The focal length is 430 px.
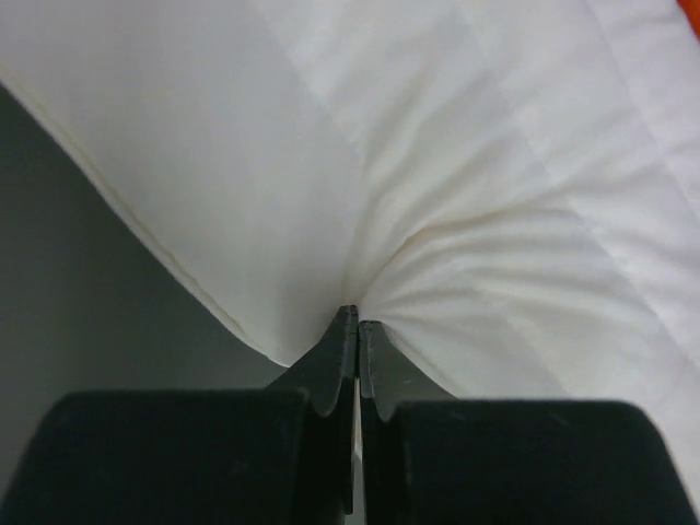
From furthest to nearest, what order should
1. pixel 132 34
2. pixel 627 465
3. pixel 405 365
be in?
pixel 132 34, pixel 405 365, pixel 627 465

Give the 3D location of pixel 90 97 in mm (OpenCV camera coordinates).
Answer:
(-83, -53, 137)

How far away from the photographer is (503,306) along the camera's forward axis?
16.2cm

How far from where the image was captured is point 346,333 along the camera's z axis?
0.378 ft

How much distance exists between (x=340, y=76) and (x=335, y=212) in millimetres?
45

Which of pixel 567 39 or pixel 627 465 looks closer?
pixel 627 465

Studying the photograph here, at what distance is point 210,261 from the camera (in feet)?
0.486

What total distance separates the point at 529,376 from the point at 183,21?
0.181 meters

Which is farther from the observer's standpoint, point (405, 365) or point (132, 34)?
point (132, 34)

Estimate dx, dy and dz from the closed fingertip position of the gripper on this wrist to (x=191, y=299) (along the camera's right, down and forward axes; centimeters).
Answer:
(-5.6, -0.6, 0.3)

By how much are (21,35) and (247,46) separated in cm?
7.0

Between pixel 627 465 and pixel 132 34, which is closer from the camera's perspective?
pixel 627 465

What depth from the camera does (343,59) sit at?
137mm

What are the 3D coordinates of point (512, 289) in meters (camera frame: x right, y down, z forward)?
(0.065, 0.011, 0.161)

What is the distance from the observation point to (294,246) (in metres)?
0.146

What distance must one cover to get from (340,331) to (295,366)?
0.027m

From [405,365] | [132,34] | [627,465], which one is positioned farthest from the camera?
[132,34]

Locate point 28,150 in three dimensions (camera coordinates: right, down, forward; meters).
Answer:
(-0.105, -0.037, 0.139)

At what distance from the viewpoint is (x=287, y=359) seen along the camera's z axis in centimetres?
15.8

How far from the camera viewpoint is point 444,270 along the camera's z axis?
0.154 meters

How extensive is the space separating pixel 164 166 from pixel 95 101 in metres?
0.030

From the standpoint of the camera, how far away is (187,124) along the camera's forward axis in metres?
0.138

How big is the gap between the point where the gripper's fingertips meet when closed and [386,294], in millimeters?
16

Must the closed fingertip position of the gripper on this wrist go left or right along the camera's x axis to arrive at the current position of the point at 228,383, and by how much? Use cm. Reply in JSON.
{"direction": "left", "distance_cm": 4.5}

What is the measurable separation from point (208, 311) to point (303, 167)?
62 millimetres

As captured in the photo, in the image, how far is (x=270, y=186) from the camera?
0.464 ft
